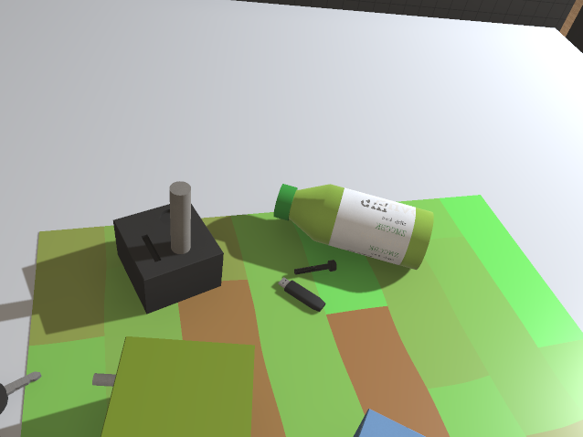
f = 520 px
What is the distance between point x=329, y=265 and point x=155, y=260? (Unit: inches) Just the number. 5.6
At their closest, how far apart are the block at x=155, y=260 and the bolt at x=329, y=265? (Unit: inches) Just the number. 2.4
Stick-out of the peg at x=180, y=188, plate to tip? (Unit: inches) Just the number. 2.3
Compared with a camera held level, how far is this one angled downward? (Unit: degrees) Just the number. 44
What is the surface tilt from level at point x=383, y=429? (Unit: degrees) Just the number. 0
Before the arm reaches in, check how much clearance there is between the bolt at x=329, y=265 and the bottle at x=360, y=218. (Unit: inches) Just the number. 0.5
